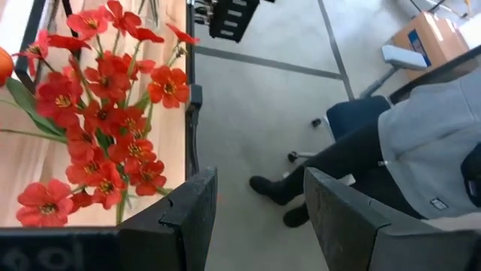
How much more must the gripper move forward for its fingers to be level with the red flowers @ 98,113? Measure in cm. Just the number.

9.8

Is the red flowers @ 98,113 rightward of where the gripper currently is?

No.

